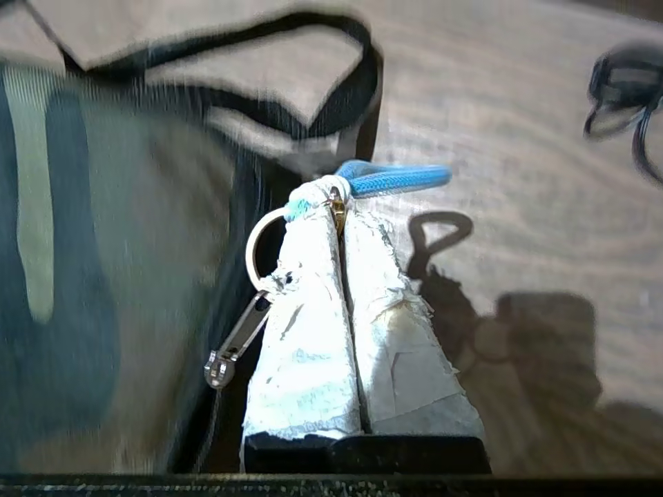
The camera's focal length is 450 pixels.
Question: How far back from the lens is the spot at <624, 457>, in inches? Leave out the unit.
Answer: 10.8

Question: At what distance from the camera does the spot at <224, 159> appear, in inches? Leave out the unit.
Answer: 5.6

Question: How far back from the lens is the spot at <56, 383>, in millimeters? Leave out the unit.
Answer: 154

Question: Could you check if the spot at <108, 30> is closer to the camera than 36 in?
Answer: yes

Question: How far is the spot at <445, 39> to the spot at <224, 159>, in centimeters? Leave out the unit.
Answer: 23.7

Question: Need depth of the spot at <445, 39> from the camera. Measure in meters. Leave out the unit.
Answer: 0.315

